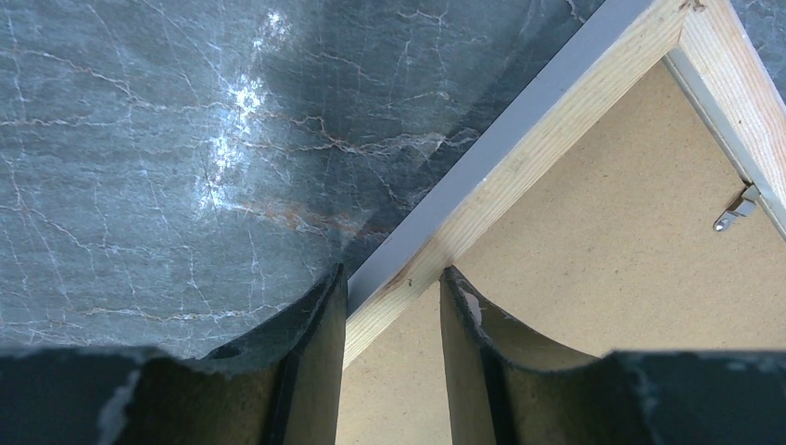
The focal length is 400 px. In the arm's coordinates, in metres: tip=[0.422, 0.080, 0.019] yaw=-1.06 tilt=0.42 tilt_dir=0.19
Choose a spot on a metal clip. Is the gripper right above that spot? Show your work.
Metal clip: pixel (743, 206)
Going straight down, the gripper lands at: (394, 274)
Offset right in the picture ~ 0.134 m
Offset up in the picture ~ 0.021 m
Picture right, in the arm's axes = (cos(yaw), sin(yaw)) = (cos(-1.06), sin(-1.06)) = (0.489, -0.872)
Picture up, in the arm's axes = (-sin(yaw), cos(yaw)) = (0.872, 0.489)
Move = offset right * picture right + offset up * picture up = 0.134 * (0.489, -0.872) + 0.021 * (0.872, 0.489) = (0.084, -0.107) m
Target = tip + move = (0.422, 0.080) + (0.084, -0.107) = (0.506, -0.027) m
Distance to move = sqrt(0.084**2 + (-0.107)**2) = 0.136 m
Lined up (within 0.02 m)? 0.136 >= 0.02, so no
